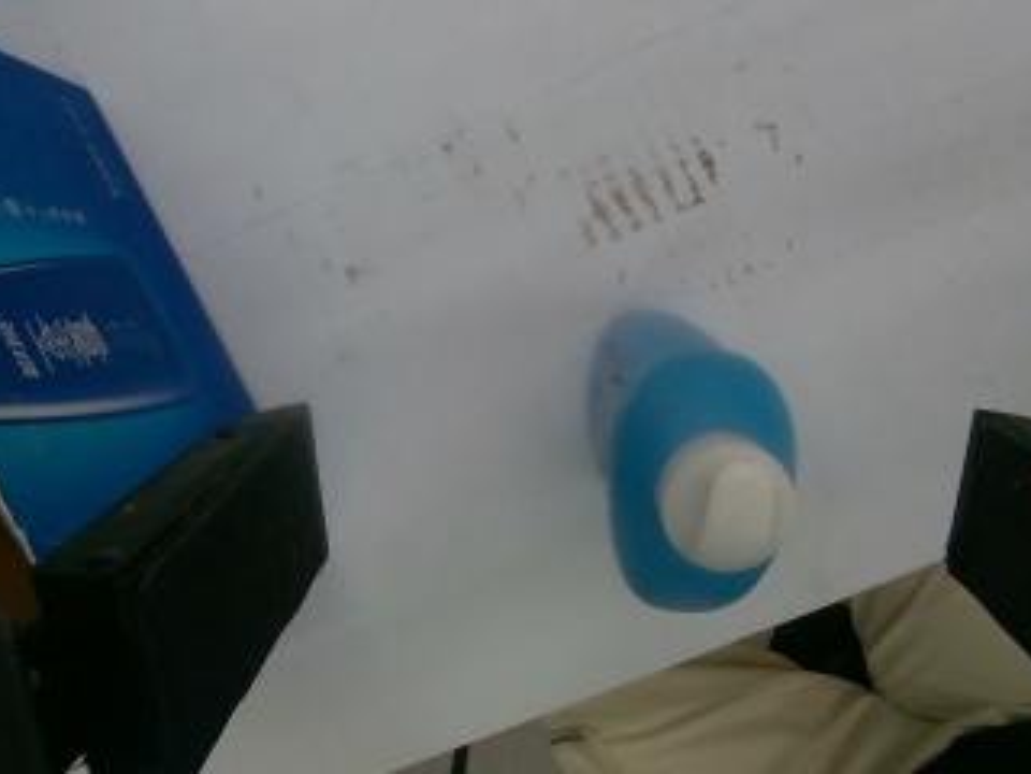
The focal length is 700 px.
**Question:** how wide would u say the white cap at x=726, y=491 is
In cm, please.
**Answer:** 3.0 cm

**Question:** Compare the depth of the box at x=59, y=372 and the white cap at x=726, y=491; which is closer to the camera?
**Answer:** the white cap

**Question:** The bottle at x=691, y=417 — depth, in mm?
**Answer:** 183 mm

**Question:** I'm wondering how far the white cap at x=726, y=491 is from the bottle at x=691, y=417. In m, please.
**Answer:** 0.029 m

